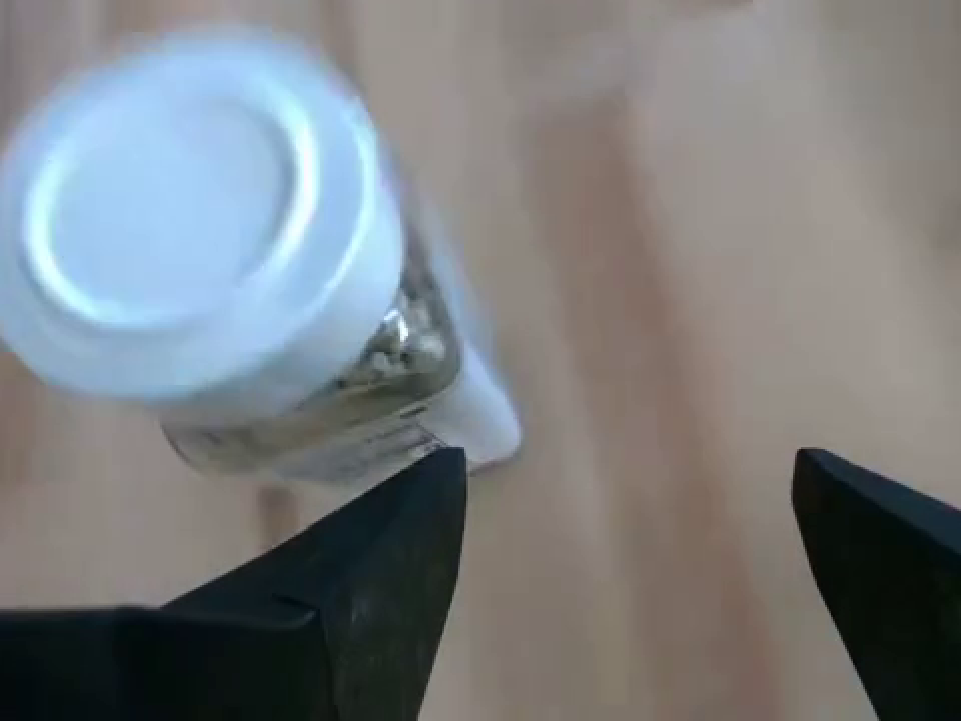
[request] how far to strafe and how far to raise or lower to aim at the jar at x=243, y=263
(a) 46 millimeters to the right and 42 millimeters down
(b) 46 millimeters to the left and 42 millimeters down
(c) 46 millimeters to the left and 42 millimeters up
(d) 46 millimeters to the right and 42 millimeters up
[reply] c
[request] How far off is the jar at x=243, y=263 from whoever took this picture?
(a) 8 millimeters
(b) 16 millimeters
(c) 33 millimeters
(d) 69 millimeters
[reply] d
